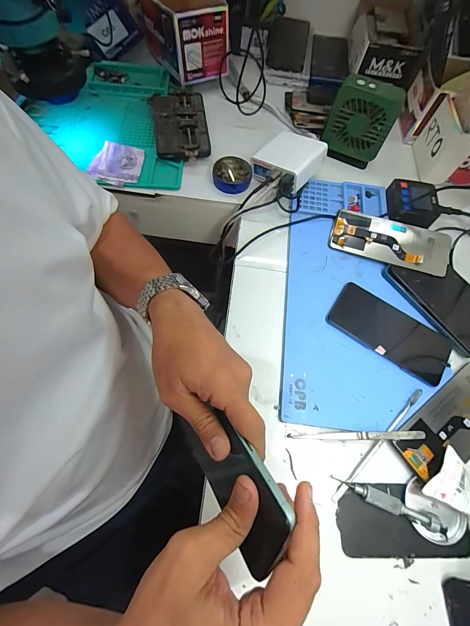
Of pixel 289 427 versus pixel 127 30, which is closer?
pixel 289 427

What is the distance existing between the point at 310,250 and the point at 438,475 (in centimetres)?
30.5

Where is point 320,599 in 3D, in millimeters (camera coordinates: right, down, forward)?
(85, 285, 293)

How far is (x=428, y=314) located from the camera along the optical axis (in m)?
0.399

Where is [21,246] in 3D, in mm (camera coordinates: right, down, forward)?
(-154, -48, 213)

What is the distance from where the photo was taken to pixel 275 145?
1.551 feet

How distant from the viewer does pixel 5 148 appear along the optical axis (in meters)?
0.206

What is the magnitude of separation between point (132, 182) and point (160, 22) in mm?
281

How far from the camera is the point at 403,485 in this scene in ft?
1.099

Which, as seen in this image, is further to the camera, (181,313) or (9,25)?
(9,25)

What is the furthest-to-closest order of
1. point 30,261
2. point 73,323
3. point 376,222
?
point 376,222 → point 73,323 → point 30,261

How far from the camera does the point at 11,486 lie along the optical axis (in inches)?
8.97

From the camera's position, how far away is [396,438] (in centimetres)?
33.8

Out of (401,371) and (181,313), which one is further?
(401,371)

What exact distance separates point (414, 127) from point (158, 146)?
43.6 cm

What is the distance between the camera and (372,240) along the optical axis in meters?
0.425

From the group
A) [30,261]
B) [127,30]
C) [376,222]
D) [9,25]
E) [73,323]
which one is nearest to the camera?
[30,261]

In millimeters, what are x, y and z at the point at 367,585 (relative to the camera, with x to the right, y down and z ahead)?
(135, 277, 299)

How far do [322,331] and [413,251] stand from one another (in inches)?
7.14

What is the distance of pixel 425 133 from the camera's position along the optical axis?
19.69 inches

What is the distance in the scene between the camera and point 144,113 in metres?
0.520

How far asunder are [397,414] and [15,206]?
1.407ft

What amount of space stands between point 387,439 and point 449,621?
0.562ft
